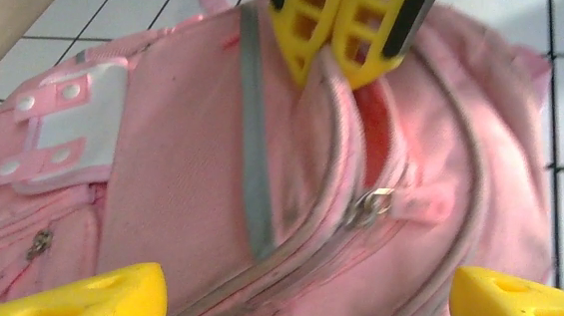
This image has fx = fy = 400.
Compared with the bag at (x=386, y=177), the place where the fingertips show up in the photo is lower.
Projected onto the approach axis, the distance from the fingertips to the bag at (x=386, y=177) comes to 0.050 meters.
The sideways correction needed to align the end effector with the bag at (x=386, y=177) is 0.028 meters right.
